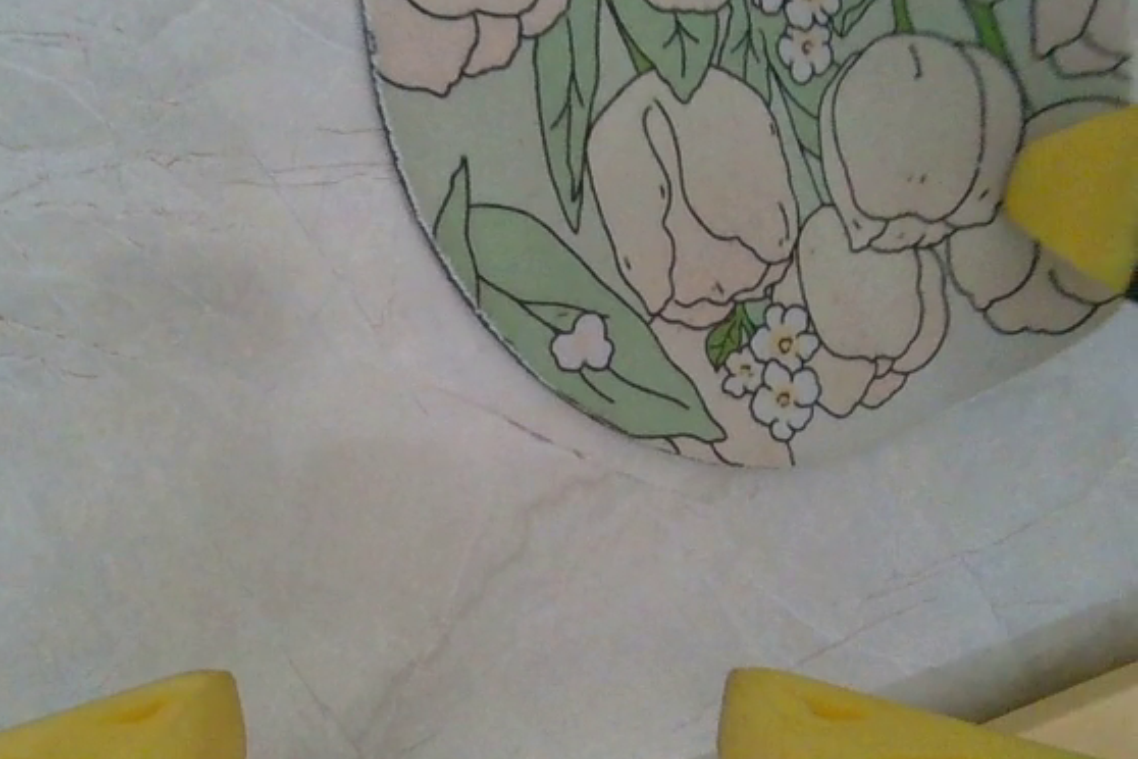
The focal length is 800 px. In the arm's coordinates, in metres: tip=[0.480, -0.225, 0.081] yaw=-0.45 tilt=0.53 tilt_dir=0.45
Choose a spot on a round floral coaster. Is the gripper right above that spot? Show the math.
Round floral coaster: at (704, 149)
Going straight down, the gripper lands at: (373, 592)
Offset right in the picture ≈ 0.066 m
Offset up in the picture ≈ 0.083 m
Picture right, in the arm's axes = (cos(yaw), sin(yaw)) = (cos(-0.45), sin(-0.45)) = (0.900, -0.435)
Picture up, in the arm's axes = (-sin(yaw), cos(yaw)) = (0.435, 0.900)
Move = offset right · picture right + offset up · picture up = 0.066 · (0.900, -0.435) + 0.083 · (0.435, 0.900) = (0.096, 0.046) m
Goal = tip + move = (0.480, -0.225) + (0.096, 0.046) = (0.576, -0.179) m
Length of the move = √(0.096² + 0.046²) = 0.106 m
Lined up (within 0.02 m)? 0.106 ≥ 0.02, so no
